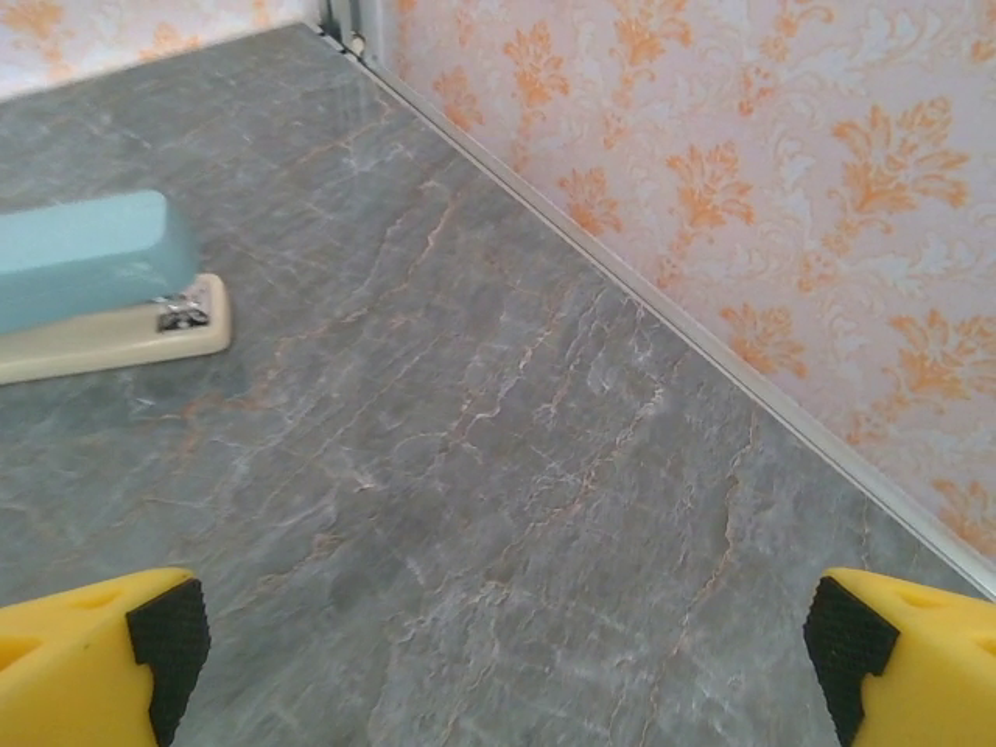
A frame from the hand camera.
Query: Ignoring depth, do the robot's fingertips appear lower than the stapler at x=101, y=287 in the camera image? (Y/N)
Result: Y.
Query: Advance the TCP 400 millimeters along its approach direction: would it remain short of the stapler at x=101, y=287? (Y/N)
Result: N
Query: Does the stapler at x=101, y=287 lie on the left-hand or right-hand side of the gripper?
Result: From what I can see, left.
